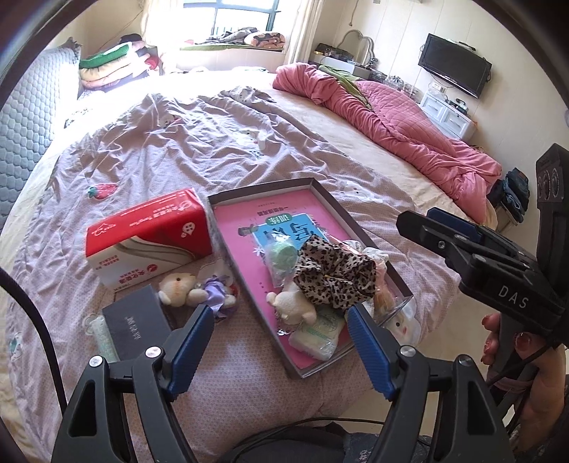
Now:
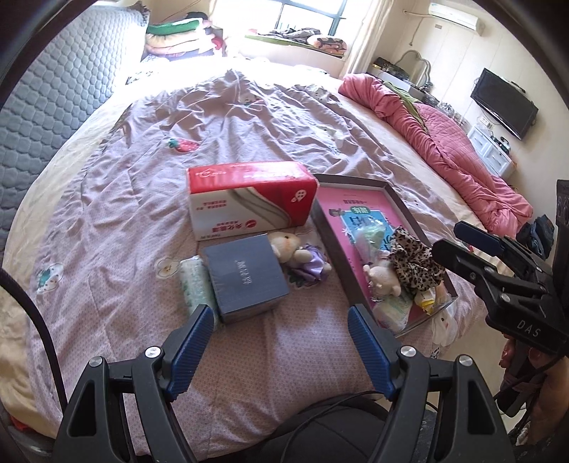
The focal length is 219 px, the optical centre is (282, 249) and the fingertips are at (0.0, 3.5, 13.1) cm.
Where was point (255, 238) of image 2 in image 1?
[140, 291]
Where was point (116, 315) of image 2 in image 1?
[63, 372]
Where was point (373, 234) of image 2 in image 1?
[276, 253]
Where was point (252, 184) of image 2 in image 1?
[135, 233]
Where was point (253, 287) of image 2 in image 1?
[142, 342]
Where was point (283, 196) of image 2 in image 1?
[170, 235]
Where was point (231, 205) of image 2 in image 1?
[123, 257]
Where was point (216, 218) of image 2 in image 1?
[117, 271]
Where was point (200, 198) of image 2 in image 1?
[94, 259]
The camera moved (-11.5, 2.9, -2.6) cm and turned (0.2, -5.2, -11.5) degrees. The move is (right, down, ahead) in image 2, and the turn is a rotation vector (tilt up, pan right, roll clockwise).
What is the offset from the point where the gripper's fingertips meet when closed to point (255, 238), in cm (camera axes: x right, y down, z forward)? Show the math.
Same point in image 1: (140, 291)
Lens distortion: too large to triangulate
Depth ≈ 24.3 cm
Right of the camera = (x - centre x) × depth / focal length = (255 - 282) × 24.3 / 219 = -3.0 cm
Down from the camera = (y - centre y) × depth / focal length = (238 - 249) × 24.3 / 219 = -1.2 cm
From the fingertips = (right, down, depth) - fingertips = (-3.0, -1.2, 24.3) - (0.0, 3.5, 13.1) = (-3.0, -4.7, 11.2) cm
Is that point where the fingertips would close? no
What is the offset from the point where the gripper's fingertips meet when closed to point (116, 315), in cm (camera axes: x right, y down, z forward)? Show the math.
Same point in image 1: (63, 372)
Lens distortion: too large to triangulate
Depth ≈ 19.6 cm
Right of the camera ≈ -19.7 cm
Down from the camera ≈ 7.8 cm
From the fingertips = (right, down, depth) - fingertips = (-19.7, 7.8, 19.6) - (0.0, 3.5, 13.1) = (-19.7, 4.3, 6.5) cm
Is that point where the fingertips would close? no
